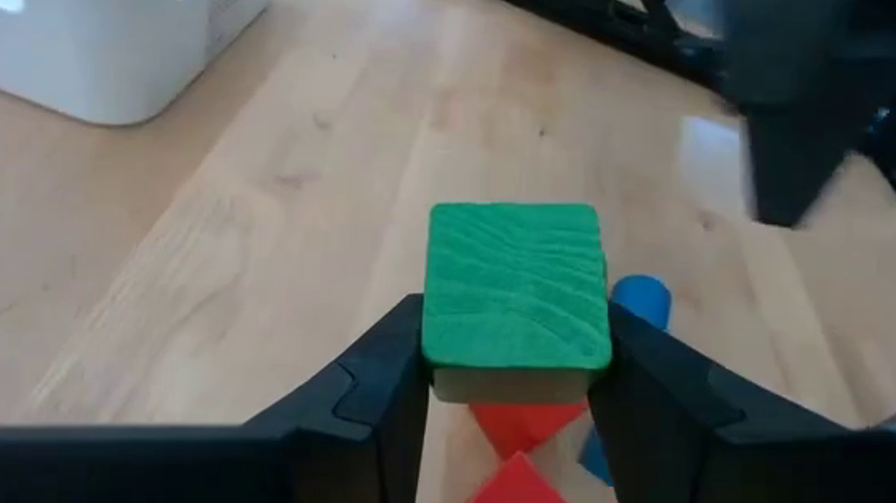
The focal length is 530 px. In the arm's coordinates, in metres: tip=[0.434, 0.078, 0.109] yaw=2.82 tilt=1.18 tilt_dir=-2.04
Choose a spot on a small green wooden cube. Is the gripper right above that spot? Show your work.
Small green wooden cube: at (513, 320)
Spot straight below the gripper: (503, 328)
Offset right in the image ~ -0.007 m
Offset up in the image ~ -0.014 m
Image right, in the arm's axes = (cos(yaw), sin(yaw)) = (cos(2.82), sin(2.82)) = (-0.949, 0.316)
Image up, in the arm's axes = (-sin(yaw), cos(yaw)) = (-0.316, -0.949)
Move = offset right * image right + offset up * image up = -0.007 * (-0.949, 0.316) + (-0.014) * (-0.316, -0.949) = (0.011, 0.011) m
New position = tip + move = (0.434, 0.078) + (0.011, 0.011) = (0.445, 0.089) m
Distance to move = sqrt(0.011**2 + 0.011**2) = 0.016 m
Lined up (within 0.02 m)? 0.016 < 0.02, so yes
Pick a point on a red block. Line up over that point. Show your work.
Red block: at (518, 500)
Spot straight below the gripper: (503, 328)
Offset right in the image ~ 0.041 m
Offset up in the image ~ -0.002 m
Image right, in the arm's axes = (cos(yaw), sin(yaw)) = (cos(2.82), sin(2.82)) = (-0.949, 0.316)
Image up, in the arm's axes = (-sin(yaw), cos(yaw)) = (-0.316, -0.949)
Move = offset right * image right + offset up * image up = 0.041 * (-0.949, 0.316) + (-0.002) * (-0.316, -0.949) = (-0.038, 0.015) m
New position = tip + move = (0.434, 0.078) + (-0.038, 0.015) = (0.396, 0.093) m
Distance to move = sqrt((-0.038)**2 + 0.015**2) = 0.041 m
Lined up before moving (within 0.02 m)? 0.041 >= 0.02, so no
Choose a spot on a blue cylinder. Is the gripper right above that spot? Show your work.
Blue cylinder: at (641, 294)
Spot straight below the gripper: (503, 328)
Offset right in the image ~ 0.114 m
Offset up in the image ~ 0.102 m
Image right, in the arm's axes = (cos(yaw), sin(yaw)) = (cos(2.82), sin(2.82)) = (-0.949, 0.316)
Image up, in the arm's axes = (-sin(yaw), cos(yaw)) = (-0.316, -0.949)
Move = offset right * image right + offset up * image up = 0.114 * (-0.949, 0.316) + 0.102 * (-0.316, -0.949) = (-0.140, -0.061) m
New position = tip + move = (0.434, 0.078) + (-0.140, -0.061) = (0.294, 0.017) m
Distance to move = sqrt((-0.140)**2 + (-0.061)**2) = 0.153 m
Lined up (within 0.02 m)? 0.153 >= 0.02, so no
